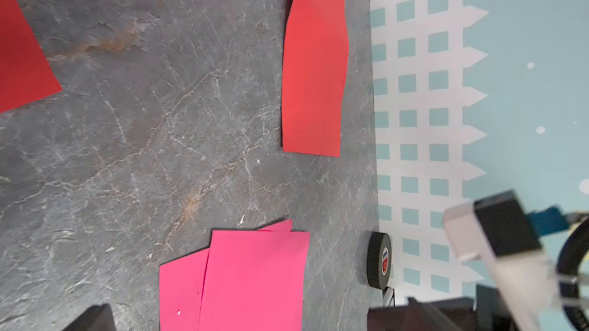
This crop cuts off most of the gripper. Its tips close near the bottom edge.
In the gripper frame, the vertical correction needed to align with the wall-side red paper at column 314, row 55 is 2.9 cm up.
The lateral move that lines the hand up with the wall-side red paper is 6.6 cm to the right.
